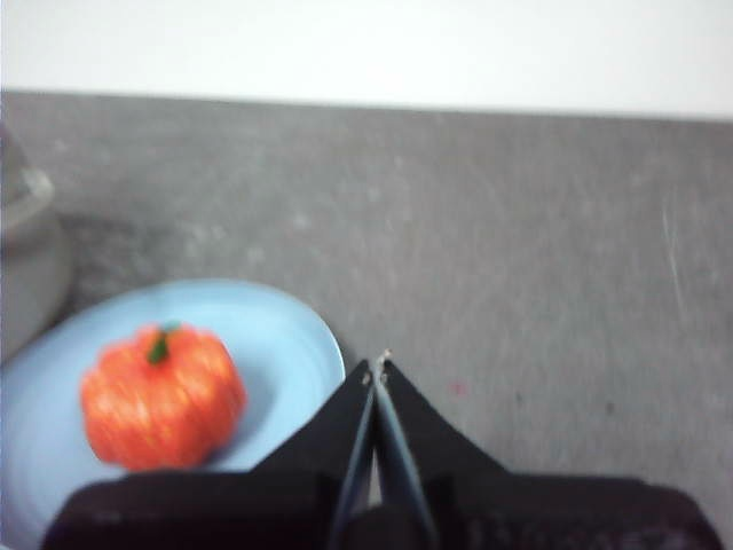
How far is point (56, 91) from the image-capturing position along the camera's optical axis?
2.622ft

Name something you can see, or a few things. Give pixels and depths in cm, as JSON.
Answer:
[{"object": "pumpkin", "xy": [162, 397], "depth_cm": 24.8}, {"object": "plate", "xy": [281, 337], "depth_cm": 34.8}]

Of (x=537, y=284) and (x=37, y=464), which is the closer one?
(x=37, y=464)

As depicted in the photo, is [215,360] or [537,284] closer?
[215,360]

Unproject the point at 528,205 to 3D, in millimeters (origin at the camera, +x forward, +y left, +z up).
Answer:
(500, -148, 66)

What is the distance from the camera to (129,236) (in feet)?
1.516

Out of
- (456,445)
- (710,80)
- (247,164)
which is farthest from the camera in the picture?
(710,80)

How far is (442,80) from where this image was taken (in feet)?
2.350

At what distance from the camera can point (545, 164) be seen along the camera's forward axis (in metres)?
0.574

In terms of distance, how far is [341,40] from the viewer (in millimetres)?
706

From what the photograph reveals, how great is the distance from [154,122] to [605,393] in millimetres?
630

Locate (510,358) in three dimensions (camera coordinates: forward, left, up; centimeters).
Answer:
(34.1, -8.9, -5.6)

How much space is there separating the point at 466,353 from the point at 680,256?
0.222 metres

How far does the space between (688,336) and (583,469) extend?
0.144 m

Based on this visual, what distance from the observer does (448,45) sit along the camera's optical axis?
689mm

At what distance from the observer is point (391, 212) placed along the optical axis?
0.493 meters

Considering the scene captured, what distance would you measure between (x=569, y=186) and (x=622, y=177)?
6.3 cm

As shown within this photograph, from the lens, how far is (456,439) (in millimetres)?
89
